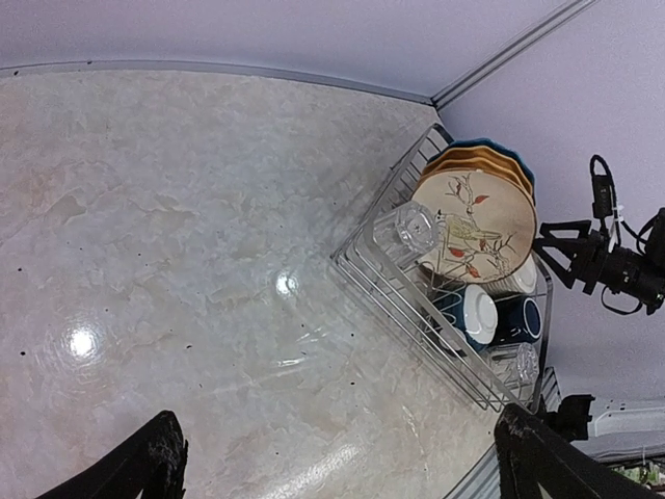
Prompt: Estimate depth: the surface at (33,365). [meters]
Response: 0.24m

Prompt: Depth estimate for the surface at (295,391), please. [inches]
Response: 15in

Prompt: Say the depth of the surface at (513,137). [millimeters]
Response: 763mm

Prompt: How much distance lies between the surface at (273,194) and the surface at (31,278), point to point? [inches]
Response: 12in

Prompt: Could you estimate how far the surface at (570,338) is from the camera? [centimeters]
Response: 72cm

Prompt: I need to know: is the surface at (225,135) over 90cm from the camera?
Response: nope

